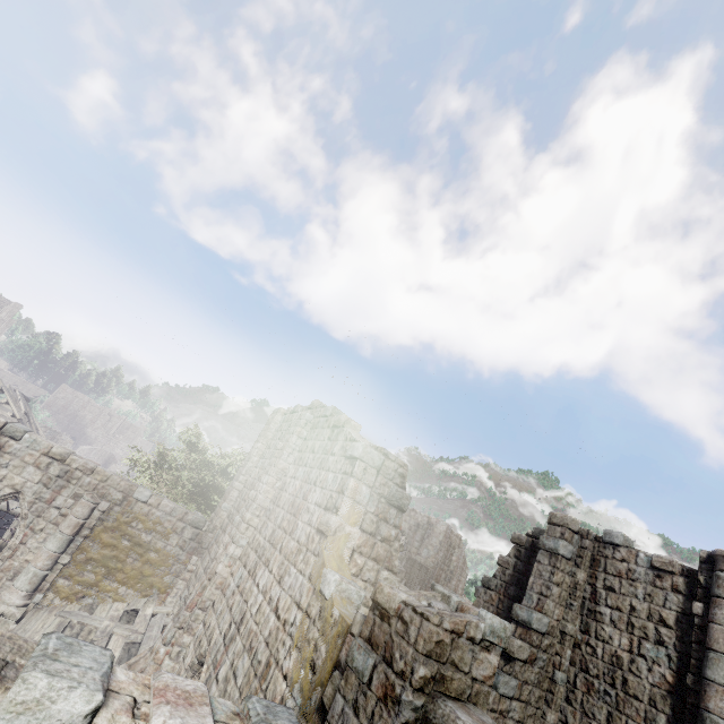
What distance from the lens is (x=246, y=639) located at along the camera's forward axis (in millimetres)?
8359

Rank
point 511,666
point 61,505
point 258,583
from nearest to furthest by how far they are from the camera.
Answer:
1. point 258,583
2. point 511,666
3. point 61,505

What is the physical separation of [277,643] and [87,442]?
90966 mm

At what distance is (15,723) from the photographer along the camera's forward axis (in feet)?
9.23

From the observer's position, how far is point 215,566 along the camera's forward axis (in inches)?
464

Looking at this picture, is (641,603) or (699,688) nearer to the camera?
(699,688)

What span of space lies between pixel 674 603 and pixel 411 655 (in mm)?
10414

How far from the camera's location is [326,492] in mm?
9508

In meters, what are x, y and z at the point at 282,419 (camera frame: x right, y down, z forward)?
(-4.01, 2.88, 18.22)

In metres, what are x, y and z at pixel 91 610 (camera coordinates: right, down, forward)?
(-10.12, 9.28, 13.52)

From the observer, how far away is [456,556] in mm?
30578

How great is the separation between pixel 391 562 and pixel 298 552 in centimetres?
242

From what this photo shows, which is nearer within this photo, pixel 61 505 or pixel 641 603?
pixel 641 603

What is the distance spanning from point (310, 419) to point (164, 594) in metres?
9.77

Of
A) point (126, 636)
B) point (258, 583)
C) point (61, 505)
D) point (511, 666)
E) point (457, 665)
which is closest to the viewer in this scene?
point (457, 665)

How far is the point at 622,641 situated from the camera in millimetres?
10430

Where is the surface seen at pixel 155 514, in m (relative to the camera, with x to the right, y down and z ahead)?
(-8.74, 6.44, 15.32)

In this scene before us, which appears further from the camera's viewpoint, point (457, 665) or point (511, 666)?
point (511, 666)

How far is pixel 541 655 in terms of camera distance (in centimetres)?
1106

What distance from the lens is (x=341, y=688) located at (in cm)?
488

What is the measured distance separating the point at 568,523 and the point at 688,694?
456cm

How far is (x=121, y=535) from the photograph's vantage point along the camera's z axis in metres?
14.6

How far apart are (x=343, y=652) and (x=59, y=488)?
14.3 metres
